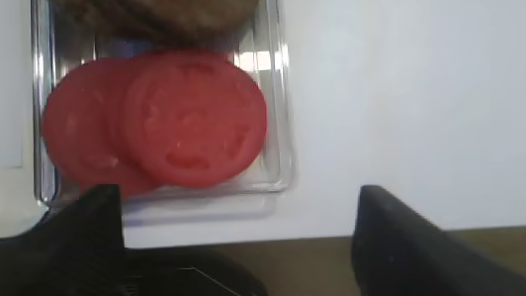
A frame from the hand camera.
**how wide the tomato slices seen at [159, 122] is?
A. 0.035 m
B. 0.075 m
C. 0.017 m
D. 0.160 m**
B

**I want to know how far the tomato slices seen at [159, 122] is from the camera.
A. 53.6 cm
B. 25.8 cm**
B

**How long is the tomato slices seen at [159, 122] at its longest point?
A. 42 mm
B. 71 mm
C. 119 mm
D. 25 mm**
C

